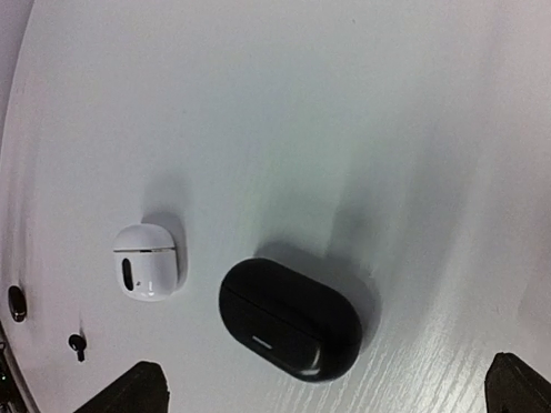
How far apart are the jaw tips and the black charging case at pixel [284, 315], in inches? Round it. 2 in.
